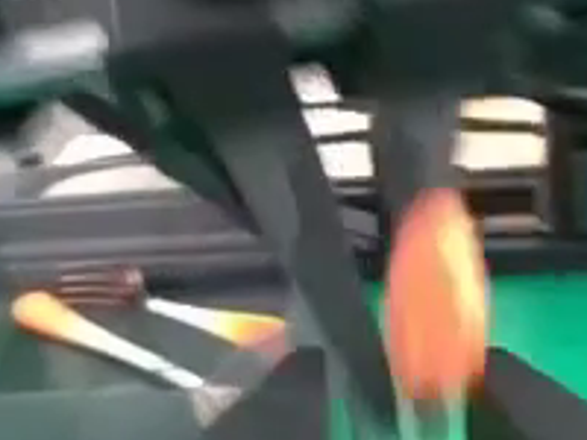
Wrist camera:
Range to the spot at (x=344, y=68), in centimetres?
18.1 centimetres.
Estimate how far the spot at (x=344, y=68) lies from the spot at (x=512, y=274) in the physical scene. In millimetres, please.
301 millimetres.
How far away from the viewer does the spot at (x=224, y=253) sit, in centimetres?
48.4 centimetres.
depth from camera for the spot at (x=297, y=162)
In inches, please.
7.4 inches.
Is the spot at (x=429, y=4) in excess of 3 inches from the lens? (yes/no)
Yes.
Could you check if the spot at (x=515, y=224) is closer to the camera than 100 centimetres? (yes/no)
Yes.
